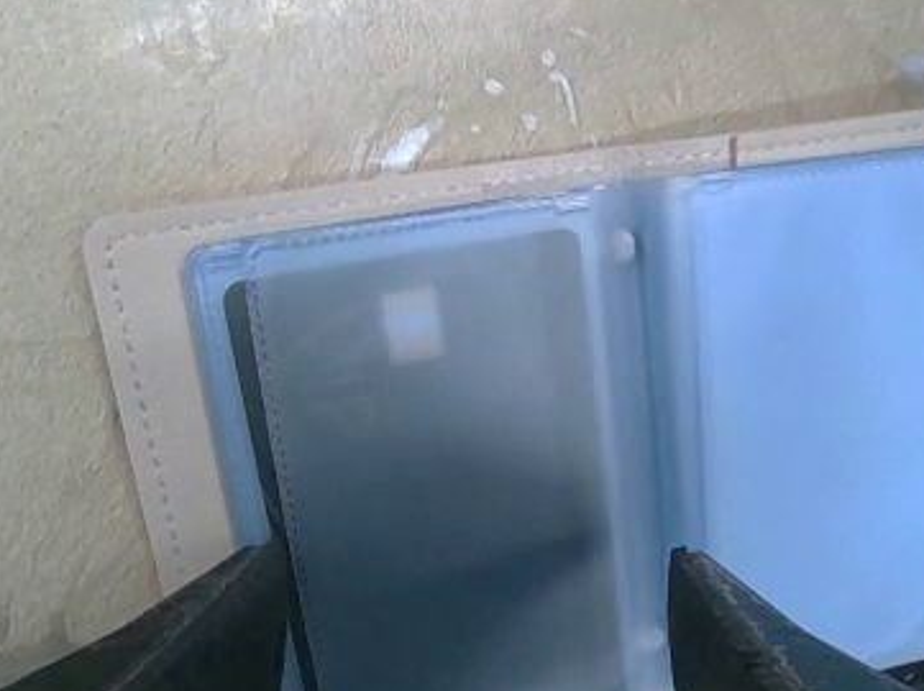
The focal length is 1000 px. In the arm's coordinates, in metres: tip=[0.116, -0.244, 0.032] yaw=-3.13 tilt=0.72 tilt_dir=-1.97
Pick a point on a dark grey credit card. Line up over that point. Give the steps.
Dark grey credit card: pixel (438, 502)
Going straight down, the gripper lands at: (451, 545)
Offset right in the picture ≈ -0.002 m
Offset up in the picture ≈ 0.007 m
Picture right, in the arm's axes = (cos(yaw), sin(yaw)) = (cos(-3.13), sin(-3.13)) = (-1.000, -0.012)
Picture up, in the arm's axes = (-sin(yaw), cos(yaw)) = (0.012, -1.000)
Move = offset right · picture right + offset up · picture up = -0.002 · (-1.000, -0.012) + 0.007 · (0.012, -1.000) = (0.002, -0.007) m
New position = tip + move = (0.116, -0.244) + (0.002, -0.007) = (0.118, -0.251) m
Length of the move = √(0.002² + (-0.007)²) = 0.007 m
Lined up before the move (within 0.02 m)? 0.007 < 0.02, so yes
